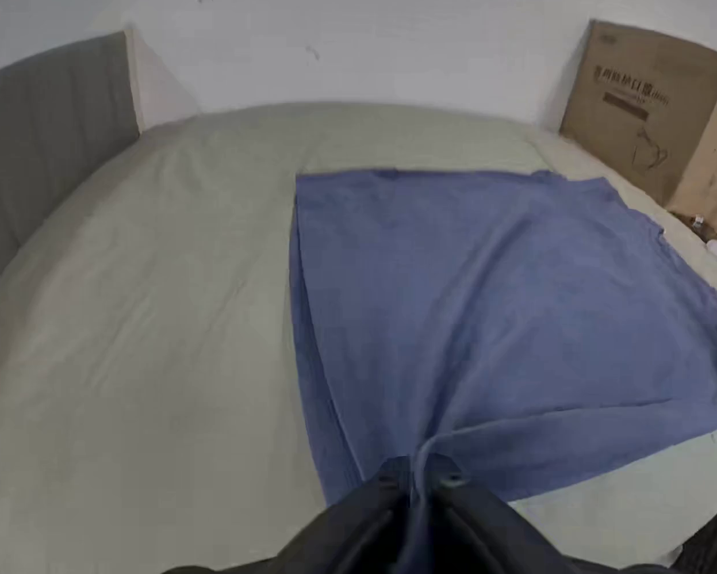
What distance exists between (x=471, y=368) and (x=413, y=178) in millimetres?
333

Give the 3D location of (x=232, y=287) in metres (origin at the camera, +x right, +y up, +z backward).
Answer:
(-0.117, 0.001, -0.294)

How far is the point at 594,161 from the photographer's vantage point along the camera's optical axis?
77.8 cm

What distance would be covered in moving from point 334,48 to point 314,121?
0.350 meters

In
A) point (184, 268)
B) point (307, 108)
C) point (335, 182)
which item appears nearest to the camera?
point (184, 268)

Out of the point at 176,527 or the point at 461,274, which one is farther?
the point at 461,274

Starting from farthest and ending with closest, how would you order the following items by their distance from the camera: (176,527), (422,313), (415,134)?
(415,134) > (422,313) > (176,527)

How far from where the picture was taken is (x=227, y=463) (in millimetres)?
177

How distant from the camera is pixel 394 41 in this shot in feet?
2.779

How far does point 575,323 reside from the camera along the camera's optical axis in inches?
10.43

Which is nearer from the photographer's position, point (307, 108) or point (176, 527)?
point (176, 527)

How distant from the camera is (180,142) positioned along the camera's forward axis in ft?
2.248

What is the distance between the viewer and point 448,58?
886mm

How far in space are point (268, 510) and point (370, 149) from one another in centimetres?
57.6

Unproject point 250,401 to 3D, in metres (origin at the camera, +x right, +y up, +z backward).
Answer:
(-0.076, -0.076, -0.210)

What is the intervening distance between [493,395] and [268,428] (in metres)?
0.156

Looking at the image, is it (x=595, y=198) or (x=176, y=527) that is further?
(x=595, y=198)

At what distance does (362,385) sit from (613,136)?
1.118 metres

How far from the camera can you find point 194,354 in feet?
0.782

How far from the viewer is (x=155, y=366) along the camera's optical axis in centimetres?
22.9

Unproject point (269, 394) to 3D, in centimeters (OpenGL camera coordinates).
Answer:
(-6.3, -7.2, -21.5)

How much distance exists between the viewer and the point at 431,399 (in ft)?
0.677

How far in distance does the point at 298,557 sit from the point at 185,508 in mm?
156
